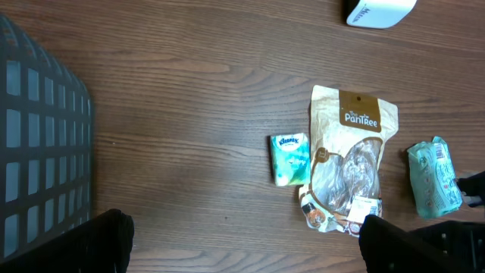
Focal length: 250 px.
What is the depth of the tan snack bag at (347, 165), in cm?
39.9
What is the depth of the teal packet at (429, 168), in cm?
38.5
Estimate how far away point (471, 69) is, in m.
0.45
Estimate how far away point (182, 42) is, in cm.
37.4
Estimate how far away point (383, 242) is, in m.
0.08
